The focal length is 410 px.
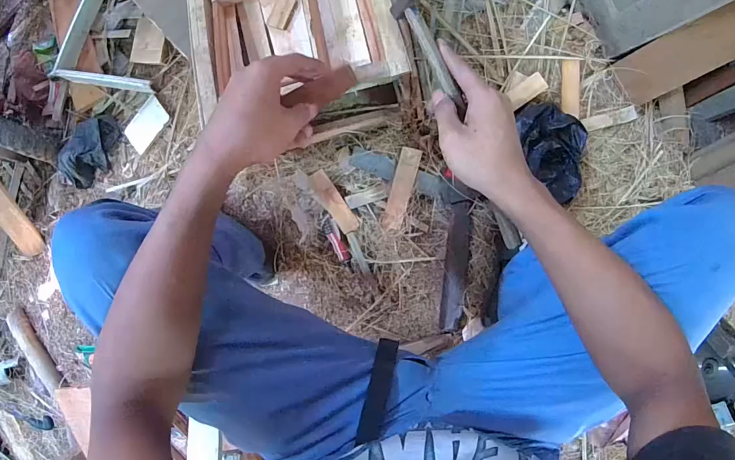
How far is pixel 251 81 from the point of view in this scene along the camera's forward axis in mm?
307

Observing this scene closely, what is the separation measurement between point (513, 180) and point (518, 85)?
429 millimetres

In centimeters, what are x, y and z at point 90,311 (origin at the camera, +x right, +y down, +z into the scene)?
(-25.2, 8.1, 30.5)

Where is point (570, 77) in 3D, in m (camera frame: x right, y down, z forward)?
(0.392, -0.286, 0.675)

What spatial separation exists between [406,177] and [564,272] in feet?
1.38

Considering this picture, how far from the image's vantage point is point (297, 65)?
0.36 m

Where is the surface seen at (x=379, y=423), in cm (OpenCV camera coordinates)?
(1.2, 21.5, 41.7)

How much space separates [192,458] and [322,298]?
1.487ft

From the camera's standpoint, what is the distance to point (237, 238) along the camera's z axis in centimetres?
61.9

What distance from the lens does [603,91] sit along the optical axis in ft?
2.19

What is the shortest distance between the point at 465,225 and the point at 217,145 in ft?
1.73

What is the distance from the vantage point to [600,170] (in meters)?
0.68

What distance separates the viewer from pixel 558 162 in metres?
0.65

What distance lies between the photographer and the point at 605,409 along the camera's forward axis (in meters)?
0.38

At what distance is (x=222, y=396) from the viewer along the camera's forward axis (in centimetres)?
38.5

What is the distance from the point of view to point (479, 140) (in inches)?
13.02

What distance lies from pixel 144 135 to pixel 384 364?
75.2 cm
